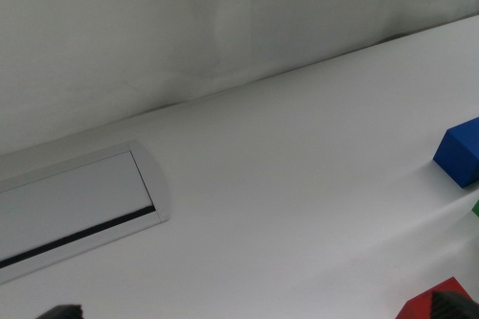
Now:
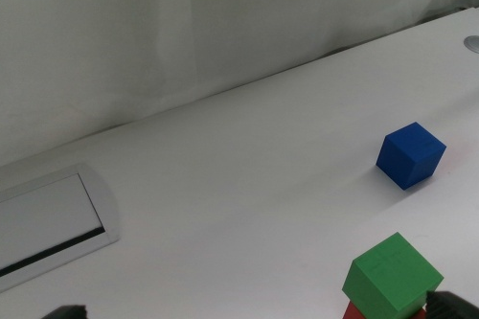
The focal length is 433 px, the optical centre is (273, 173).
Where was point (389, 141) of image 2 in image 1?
[450, 135]
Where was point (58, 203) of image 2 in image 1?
[111, 179]
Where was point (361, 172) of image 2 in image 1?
[417, 167]
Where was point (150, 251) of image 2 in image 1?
[199, 233]
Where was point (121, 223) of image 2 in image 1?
[171, 203]
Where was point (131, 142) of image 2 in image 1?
[182, 122]
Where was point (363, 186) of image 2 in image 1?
[419, 181]
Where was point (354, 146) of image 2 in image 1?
[411, 138]
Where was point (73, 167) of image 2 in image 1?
[125, 144]
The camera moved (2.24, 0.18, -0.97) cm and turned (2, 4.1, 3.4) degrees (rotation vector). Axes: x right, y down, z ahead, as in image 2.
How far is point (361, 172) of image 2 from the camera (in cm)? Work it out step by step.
Match in image 1: (417, 167)
Lens distortion: small
Corrected for the turn = (417, 167) rotated by (-2, -4.1, -3.4) degrees = (383, 175)
Disparity in x = 383 - 361 = 22 px
Pixels from centre = 383 - 273 = 110 px
Depth = (focal length · move right - pixels from centre · move ahead) / disparity = (433 · 2.24 - 110 · (-0.97)) / 22 = (969.92 - (-106.7)) / 22 = 1076.62 / 22 = 48.9 cm
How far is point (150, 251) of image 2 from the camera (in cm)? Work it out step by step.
Match in image 1: (199, 233)
Lens distortion: small
Corrected for the turn = (199, 233) rotated by (-2, -4.1, -3.4) degrees = (170, 255)
Disparity in x = 170 - 150 = 20 px
Pixels from centre = 170 - 273 = -103 px
Depth = (focal length · move right - pixels from centre · move ahead) / disparity = (433 · 2.24 - (-103) · (-0.97)) / 20 = (969.92 - 99.91) / 20 = 870.01 / 20 = 43.5 cm
